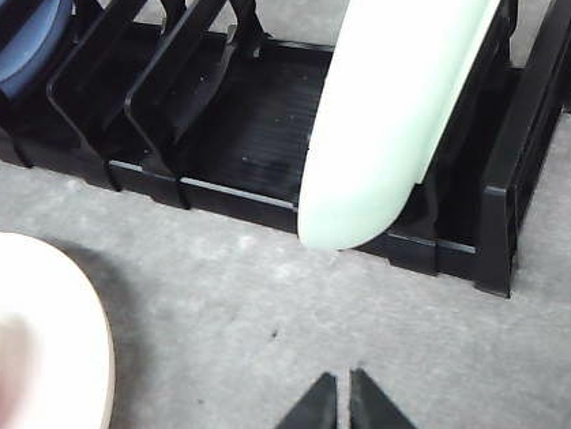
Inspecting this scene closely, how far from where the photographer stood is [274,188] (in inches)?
12.70

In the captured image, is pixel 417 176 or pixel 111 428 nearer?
pixel 417 176

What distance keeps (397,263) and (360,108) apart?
13.5cm

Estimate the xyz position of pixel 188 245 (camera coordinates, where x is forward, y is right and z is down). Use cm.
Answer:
(32.7, -5.0, 1.7)

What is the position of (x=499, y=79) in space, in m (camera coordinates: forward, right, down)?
(0.283, 0.100, -0.063)

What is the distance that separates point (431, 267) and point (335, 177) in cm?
11.2

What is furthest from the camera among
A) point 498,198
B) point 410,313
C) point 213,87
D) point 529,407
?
point 213,87

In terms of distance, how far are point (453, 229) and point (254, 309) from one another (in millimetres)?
101

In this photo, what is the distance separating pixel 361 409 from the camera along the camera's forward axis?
10.4 cm

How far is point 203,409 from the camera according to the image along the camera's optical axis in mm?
274

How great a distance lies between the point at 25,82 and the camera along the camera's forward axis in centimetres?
39.4

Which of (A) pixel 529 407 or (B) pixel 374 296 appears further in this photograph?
(B) pixel 374 296

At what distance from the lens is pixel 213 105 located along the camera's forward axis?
1.156ft

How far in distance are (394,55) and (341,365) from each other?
15.5cm

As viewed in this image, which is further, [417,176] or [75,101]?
[75,101]

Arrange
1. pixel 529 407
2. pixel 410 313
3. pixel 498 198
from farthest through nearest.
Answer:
pixel 410 313 → pixel 529 407 → pixel 498 198

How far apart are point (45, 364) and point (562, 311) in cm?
24.5

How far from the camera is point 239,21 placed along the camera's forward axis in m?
0.345

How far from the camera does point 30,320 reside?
33.4 centimetres

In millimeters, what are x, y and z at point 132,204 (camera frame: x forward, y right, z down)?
(355, -85, -5)

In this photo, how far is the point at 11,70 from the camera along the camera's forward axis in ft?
1.251

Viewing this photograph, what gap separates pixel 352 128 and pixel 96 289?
216mm

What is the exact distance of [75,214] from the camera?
36.6cm
